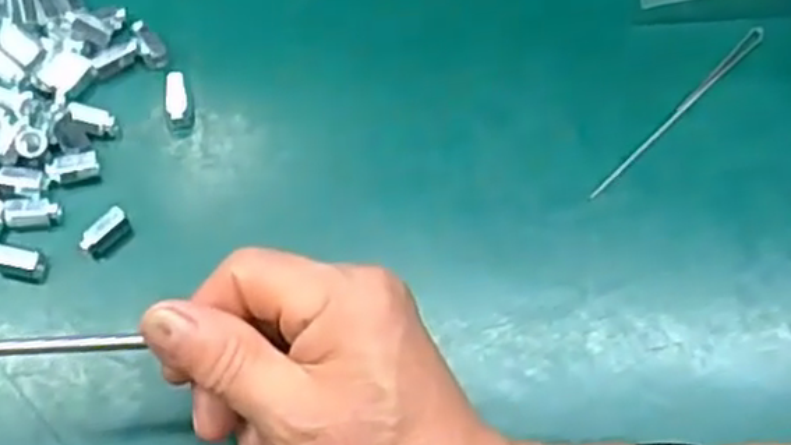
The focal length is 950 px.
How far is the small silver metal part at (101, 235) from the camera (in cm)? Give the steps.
Opposite edges: (81, 250), (126, 212)
True size ≈ 2.4 cm
Size in the image = √((126 - 81)² + (250 - 212)²) = 59 px
Distance = focal length · true size / size in the image = 950 · 2.4 / 59 = 38.6 cm
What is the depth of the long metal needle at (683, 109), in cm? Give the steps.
Opposite edges: (762, 29), (592, 199)
True size ≈ 10.9 cm
Size in the image = √((762 - 592)² + (199 - 29)²) = 240 px
Distance = focal length · true size / size in the image = 950 · 10.9 / 240 = 43.1 cm
